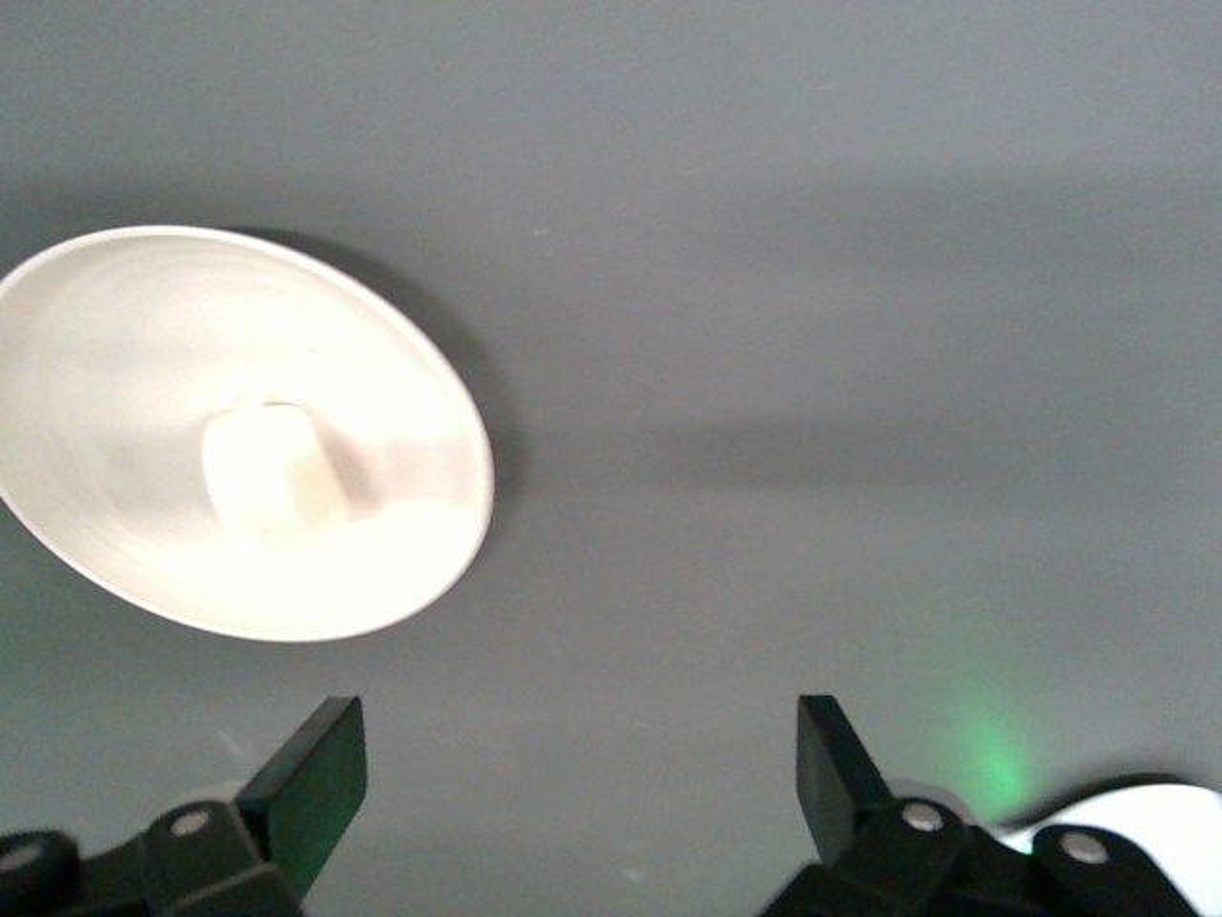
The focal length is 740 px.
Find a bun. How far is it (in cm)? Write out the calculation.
Position in the image: (272, 474)
Edges: (240, 408), (299, 546)
Size in the image = √((299 - 240)² + (546 - 408)²) = 150 px
Real size ≈ 6.1 cm
Depth = focal length · real size / size in the image = 740 · 6.1 / 150 = 30.1 cm
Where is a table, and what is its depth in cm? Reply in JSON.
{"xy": [860, 289], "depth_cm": 29.6}
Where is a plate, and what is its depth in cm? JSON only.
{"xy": [115, 365], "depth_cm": 29.6}
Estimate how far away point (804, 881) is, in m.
0.086
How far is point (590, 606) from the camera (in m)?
0.386
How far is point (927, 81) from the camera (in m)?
0.254
